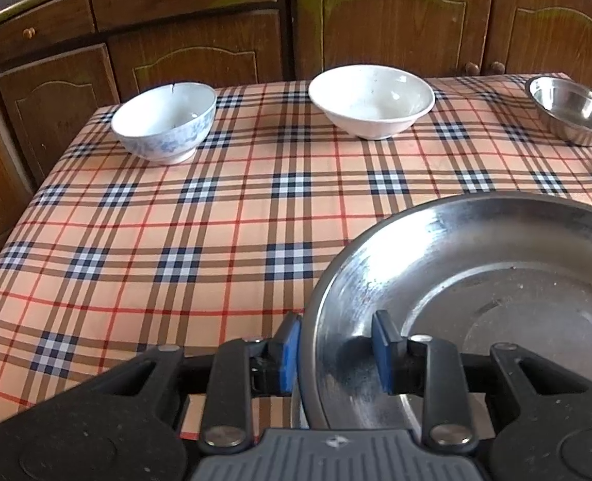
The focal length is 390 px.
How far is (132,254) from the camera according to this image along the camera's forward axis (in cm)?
35.3

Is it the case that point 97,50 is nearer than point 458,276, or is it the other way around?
point 458,276

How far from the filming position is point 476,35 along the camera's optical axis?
614 millimetres

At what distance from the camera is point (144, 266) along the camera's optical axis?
13.46 inches

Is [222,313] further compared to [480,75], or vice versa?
[480,75]

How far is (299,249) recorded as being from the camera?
1.129 ft

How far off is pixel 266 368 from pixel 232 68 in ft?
2.415

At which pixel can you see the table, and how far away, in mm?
[238, 212], 383 mm

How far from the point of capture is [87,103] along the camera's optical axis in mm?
760

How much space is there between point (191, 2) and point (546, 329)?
72.6cm

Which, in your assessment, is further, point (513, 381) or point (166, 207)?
point (166, 207)

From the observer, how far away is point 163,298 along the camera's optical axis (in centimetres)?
31.8

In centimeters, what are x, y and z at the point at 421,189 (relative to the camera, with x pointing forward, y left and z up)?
(38.8, -13.1, 5.3)

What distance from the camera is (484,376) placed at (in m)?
0.087

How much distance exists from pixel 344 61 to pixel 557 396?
737 mm

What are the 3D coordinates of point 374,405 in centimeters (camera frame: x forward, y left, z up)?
(14.7, -3.1, -6.9)

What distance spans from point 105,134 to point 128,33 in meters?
0.301

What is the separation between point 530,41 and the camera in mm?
598
